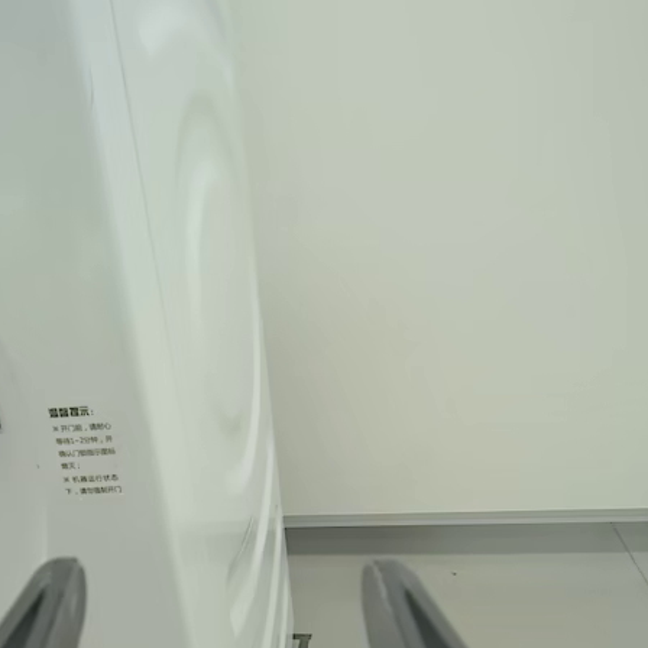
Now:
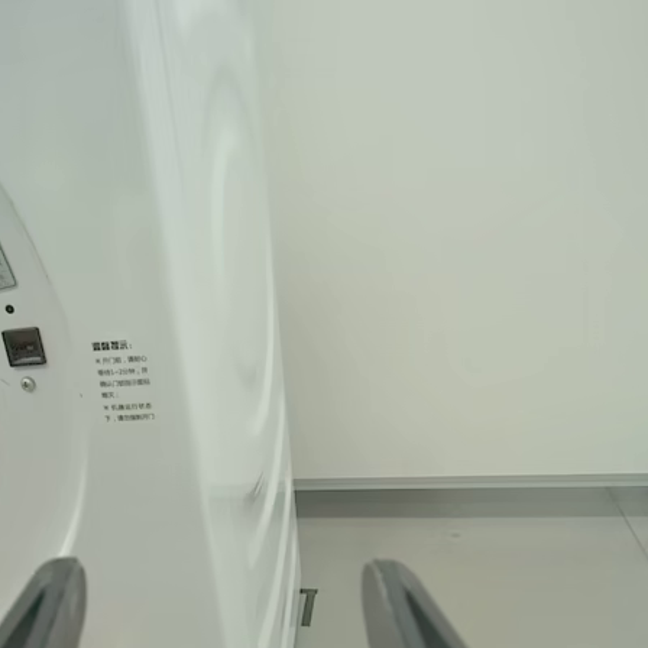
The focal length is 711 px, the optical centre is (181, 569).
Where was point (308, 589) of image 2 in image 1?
[301, 634]
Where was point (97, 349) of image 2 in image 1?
[55, 415]
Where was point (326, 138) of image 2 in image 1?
[312, 166]
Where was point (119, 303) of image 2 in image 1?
[77, 364]
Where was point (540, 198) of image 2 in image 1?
[537, 227]
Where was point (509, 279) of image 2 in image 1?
[506, 311]
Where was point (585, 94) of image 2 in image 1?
[582, 119]
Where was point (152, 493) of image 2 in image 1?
[122, 571]
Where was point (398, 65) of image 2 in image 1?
[387, 91]
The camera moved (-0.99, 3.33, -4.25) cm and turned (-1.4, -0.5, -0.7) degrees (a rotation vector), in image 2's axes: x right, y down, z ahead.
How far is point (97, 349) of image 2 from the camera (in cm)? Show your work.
Same point in image 1: (55, 415)
Lens distortion: small
Without the rotation = (55, 415) rotated by (1.4, 0.5, 0.7) degrees = (63, 395)
Parallax in y = 395 - 349 = 46 px
Pixels from centre = 395 - 569 = -174 px
Depth = (focal length * move down - pixels from centre * move ahead) / parallax = (711 * 3.33 - (-174) * (-4.25)) / 46 = (2367.63 - 739.5) / 46 = 1628.13 / 46 = 35.4 cm
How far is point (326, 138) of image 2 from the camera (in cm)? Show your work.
Same point in image 1: (312, 166)
Lens distortion: small
Without the rotation = (312, 166) rotated by (1.4, 0.5, 0.7) degrees = (325, 144)
Parallax in y = 144 - 138 = 6 px, too small to triangulate
Depth by eye ≈ 76.0 cm
